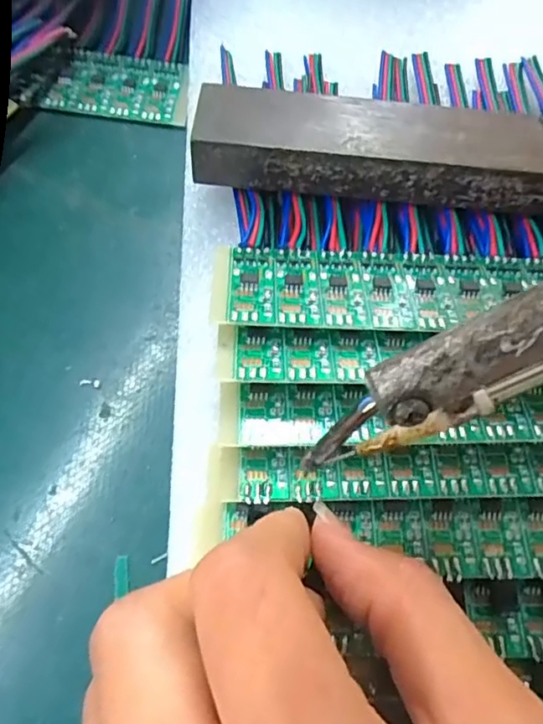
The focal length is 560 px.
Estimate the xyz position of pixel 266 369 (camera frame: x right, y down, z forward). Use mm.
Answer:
(-1, 2, 139)

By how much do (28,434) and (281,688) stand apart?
11.5 centimetres

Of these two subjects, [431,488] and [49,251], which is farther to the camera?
[49,251]

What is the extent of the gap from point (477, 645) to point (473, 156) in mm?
130

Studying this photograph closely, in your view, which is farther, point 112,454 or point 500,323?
point 112,454

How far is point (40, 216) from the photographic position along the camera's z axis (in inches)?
7.58

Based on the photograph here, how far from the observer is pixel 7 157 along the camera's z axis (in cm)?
20.2

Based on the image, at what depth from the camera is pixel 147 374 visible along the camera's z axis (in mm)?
171

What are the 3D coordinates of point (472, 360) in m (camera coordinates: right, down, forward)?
(0.037, 0.000, 0.104)

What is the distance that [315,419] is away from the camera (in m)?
0.14

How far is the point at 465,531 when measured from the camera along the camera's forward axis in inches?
5.41

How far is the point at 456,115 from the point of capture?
17.3 centimetres

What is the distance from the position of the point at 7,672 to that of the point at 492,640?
0.12 metres

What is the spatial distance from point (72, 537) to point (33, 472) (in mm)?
22

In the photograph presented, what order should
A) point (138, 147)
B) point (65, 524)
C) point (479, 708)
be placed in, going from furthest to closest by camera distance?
point (138, 147) > point (65, 524) > point (479, 708)

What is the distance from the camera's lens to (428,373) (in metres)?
0.11

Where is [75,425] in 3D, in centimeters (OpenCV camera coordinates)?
(-5.7, 1.8, 16.3)

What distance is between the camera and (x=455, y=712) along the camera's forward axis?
9.0 cm

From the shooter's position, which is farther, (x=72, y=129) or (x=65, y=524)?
(x=72, y=129)

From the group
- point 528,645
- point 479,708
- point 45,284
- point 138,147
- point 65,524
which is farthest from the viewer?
point 138,147

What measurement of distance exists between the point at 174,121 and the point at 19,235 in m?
0.07

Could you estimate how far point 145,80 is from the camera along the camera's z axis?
22.0 centimetres
